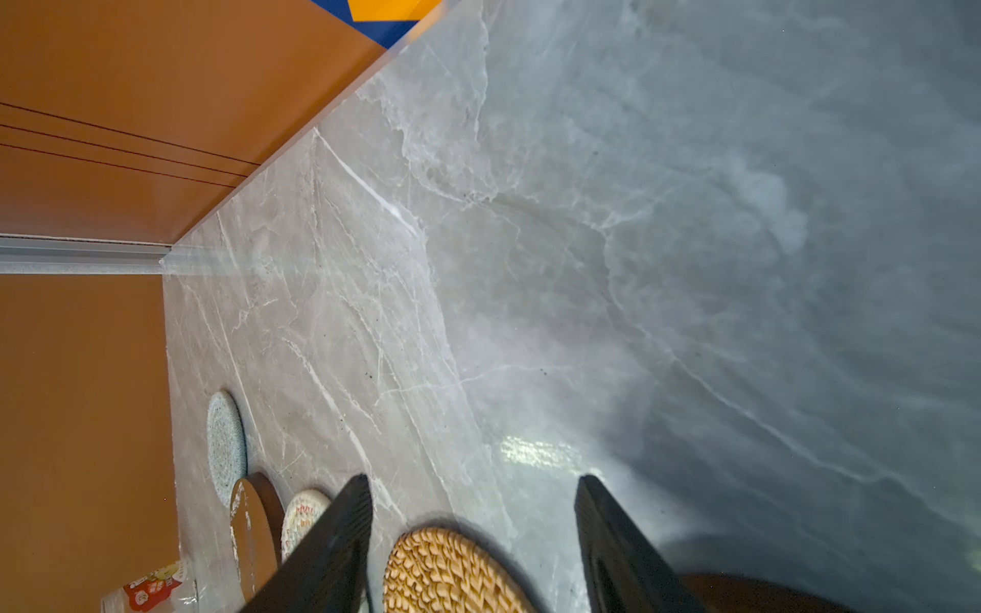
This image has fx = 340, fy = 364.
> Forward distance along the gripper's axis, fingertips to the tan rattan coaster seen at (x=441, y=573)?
Approx. 2.0cm.
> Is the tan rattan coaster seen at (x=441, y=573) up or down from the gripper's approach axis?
Go down.
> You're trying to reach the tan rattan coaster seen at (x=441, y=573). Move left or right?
Left, no doubt.
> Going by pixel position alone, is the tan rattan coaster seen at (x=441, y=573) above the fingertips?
No.
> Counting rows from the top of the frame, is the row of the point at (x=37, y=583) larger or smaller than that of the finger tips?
The row number is larger for the point at (x=37, y=583).
